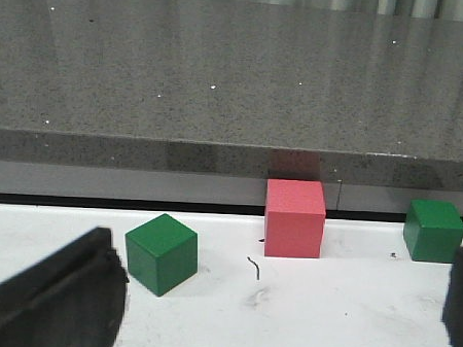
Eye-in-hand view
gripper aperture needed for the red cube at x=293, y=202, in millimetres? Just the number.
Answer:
60
